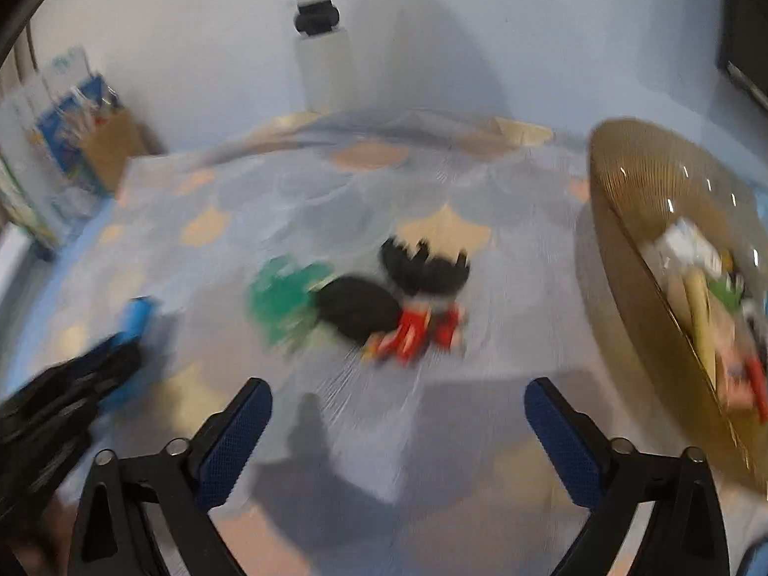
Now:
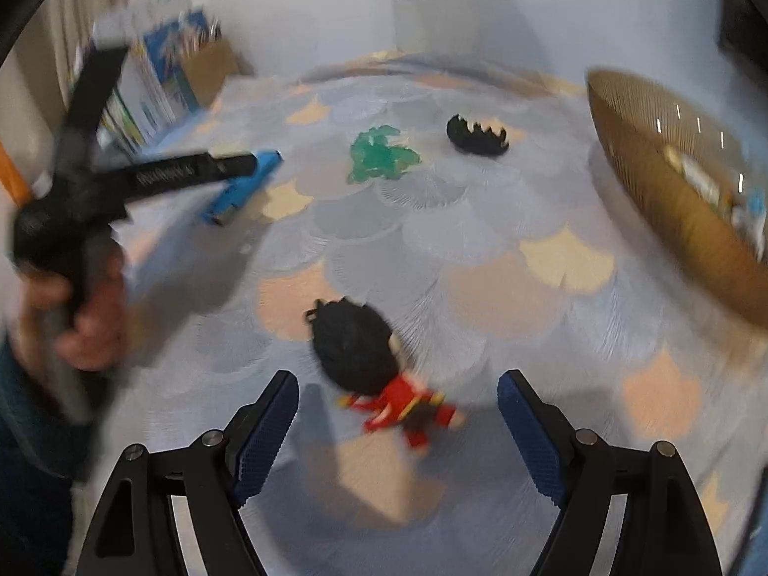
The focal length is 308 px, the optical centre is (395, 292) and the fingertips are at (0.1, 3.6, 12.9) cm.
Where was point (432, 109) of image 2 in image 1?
[358, 211]
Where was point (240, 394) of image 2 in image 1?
out of view
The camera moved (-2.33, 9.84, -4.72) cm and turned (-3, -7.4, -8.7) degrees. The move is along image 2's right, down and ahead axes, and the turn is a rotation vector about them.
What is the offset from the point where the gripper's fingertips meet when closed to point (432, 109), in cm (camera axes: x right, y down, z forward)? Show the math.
Match in image 1: (358, 211)
Lens distortion: too large to triangulate
Estimated depth: about 23.0 cm
Right of the camera: about 3.1 cm
Down from the camera: about -15.8 cm
From the fingertips = (right, down, depth) - fingertips = (3.1, -15.8, 23.0) - (0.1, 3.6, 12.9) = (3.0, -19.4, 10.1) cm
Between the fingers? no
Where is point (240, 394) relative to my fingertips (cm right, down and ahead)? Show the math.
Match in image 1: out of view, so can't triangulate
Estimated depth: about 12.5 cm
Right of the camera: about -7.3 cm
Down from the camera: about 4.8 cm
From the fingertips = (right, down, depth) - fingertips = (-7.3, 4.8, 12.5) - (0.1, 3.6, 12.9) = (-7.4, 1.2, -0.4) cm
Between the fingers? no
